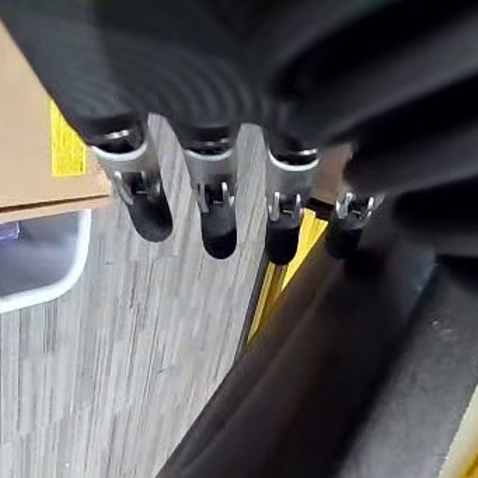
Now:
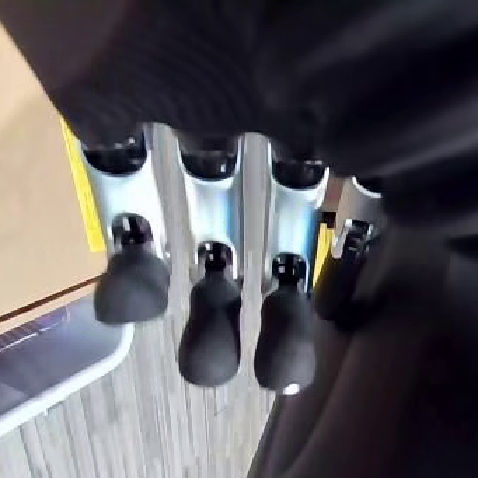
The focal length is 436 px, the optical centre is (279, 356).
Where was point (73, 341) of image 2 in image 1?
[17, 260]
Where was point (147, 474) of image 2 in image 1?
[74, 413]
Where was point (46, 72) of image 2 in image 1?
on the gripper
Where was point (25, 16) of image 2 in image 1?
on the gripper
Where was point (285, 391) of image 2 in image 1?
moved
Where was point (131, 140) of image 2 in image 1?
on the gripper
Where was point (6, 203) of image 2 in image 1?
out of view
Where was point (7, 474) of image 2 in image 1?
out of view
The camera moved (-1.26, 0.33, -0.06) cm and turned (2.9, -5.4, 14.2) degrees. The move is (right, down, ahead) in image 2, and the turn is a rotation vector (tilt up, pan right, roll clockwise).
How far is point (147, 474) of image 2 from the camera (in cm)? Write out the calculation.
Match in image 1: (74, 413)
Lens distortion: small
With the camera's turn undone = (74, 413) rotated by (-2.9, 5.4, -14.2) degrees = (142, 475)
Shift in x = 142 − 147 = -5 px, too small to triangulate
Depth ≈ 126.4 cm
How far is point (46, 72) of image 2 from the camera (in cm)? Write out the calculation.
Match in image 1: it moves with the camera, so can't triangulate
Depth ≈ 8.1 cm
